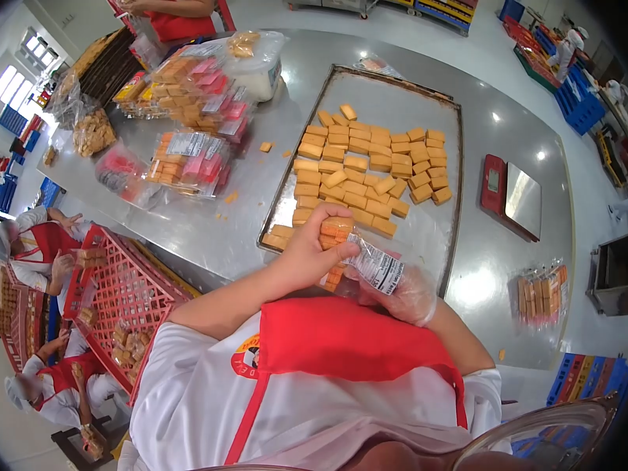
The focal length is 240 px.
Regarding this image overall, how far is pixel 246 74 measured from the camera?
0.383m

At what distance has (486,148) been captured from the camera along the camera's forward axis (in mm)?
1663

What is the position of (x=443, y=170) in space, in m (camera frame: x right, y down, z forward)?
(0.243, -0.121, 0.393)

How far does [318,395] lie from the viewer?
0.174 metres

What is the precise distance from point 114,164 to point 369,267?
19.42 inches

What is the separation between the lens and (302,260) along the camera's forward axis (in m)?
0.272

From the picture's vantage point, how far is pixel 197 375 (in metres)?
0.177

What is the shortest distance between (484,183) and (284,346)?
51.4 centimetres

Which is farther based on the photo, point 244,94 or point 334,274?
point 244,94

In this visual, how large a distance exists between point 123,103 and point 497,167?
1.039 metres

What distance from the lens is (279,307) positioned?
0.272 m

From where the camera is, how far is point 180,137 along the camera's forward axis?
0.366 m

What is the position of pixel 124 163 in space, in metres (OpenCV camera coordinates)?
(-0.366, -0.144, 0.345)

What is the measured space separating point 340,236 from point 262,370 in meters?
0.167

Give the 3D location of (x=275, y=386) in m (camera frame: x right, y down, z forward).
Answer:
(-0.031, 0.132, 0.179)

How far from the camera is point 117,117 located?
55.5 cm

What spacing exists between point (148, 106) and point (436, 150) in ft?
2.423

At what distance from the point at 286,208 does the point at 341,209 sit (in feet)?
0.442

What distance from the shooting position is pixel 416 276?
0.267m
